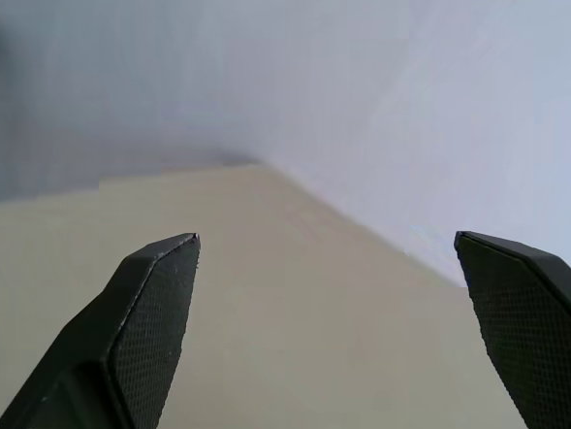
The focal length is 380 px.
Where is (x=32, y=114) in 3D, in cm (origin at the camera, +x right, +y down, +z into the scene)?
(-57.6, -22.9, 85.4)

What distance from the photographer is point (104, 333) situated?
0.060 metres

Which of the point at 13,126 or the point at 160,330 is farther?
the point at 13,126

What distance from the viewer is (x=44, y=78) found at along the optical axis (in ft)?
2.718

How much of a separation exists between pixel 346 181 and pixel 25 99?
74.3 cm

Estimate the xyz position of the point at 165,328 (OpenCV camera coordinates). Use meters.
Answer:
(-0.025, 0.024, 0.079)

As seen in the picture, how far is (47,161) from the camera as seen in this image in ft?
2.884

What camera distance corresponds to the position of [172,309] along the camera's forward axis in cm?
8.3

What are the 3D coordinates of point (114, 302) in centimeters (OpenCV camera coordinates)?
(-3.0, 1.5, 6.6)

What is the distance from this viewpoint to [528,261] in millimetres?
74

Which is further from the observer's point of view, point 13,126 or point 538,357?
point 13,126

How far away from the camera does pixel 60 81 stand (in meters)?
0.824

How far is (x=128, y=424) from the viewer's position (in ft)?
0.207

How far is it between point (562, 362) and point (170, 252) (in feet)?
0.252

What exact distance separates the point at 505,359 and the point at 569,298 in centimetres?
2.2

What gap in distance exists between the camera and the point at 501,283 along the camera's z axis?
82 millimetres

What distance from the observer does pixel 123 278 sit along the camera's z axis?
2.79 inches

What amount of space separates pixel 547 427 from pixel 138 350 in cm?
7.4
